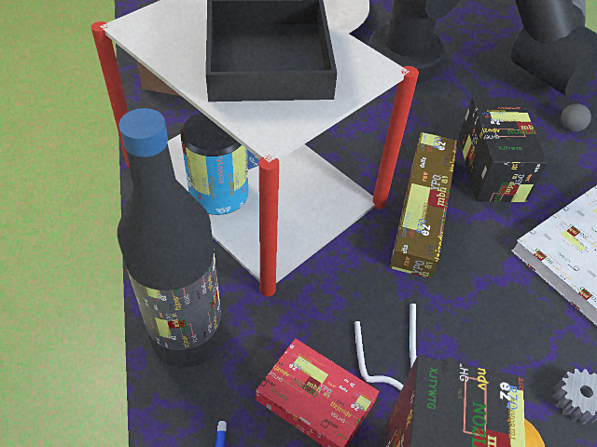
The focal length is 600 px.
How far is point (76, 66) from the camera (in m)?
2.068
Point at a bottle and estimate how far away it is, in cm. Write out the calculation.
Position in the image: (168, 249)
Edge pixels: (121, 251), (210, 223)
Size in pixels = √((210 - 121)² + (251 - 223)²) = 93 px
True size ≈ 7.3 cm
Depth = focal length × true size / size in pixels = 600 × 7.3 / 93 = 47.1 cm
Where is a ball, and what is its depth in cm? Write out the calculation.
Position in the image: (576, 117)
Edge pixels: (565, 108), (585, 128)
Size in pixels = √((585 - 565)² + (128 - 108)²) = 28 px
True size ≈ 3.9 cm
Depth = focal length × true size / size in pixels = 600 × 3.9 / 28 = 83.6 cm
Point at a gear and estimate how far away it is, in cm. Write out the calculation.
Position in the image: (577, 396)
Edge pixels: (575, 369), (575, 420)
Size in pixels = 420 - 369 = 51 px
True size ≈ 5.0 cm
Depth = focal length × true size / size in pixels = 600 × 5.0 / 51 = 58.8 cm
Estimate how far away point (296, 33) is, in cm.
62.7
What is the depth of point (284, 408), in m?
0.563
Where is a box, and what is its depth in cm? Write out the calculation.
Position in the image: (424, 207)
Edge pixels: (405, 200), (446, 209)
Size in pixels = √((446 - 405)² + (209 - 200)²) = 42 px
True size ≈ 5.0 cm
Depth = focal length × true size / size in pixels = 600 × 5.0 / 42 = 71.4 cm
